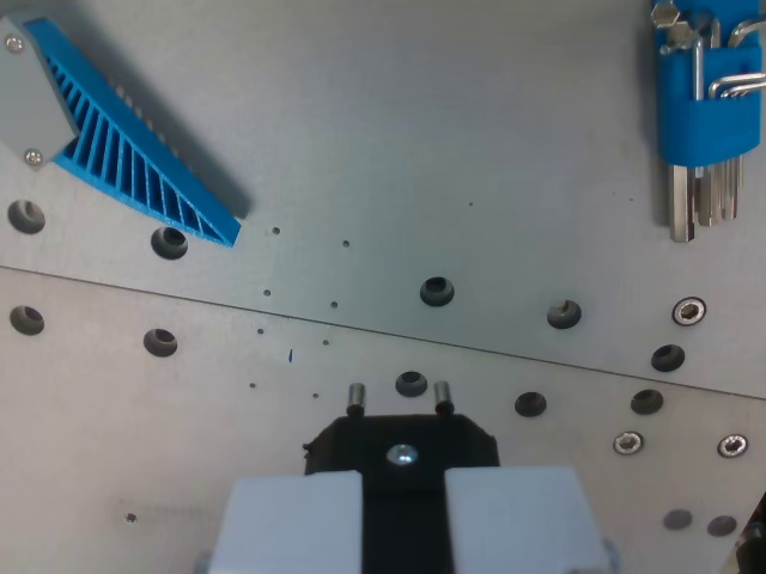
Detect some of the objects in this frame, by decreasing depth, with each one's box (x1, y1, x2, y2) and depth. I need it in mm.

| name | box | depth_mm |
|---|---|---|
| blue ribbed plastic finger | [28, 19, 239, 246] | 320 |
| blue hex key set | [651, 0, 766, 243] | 314 |

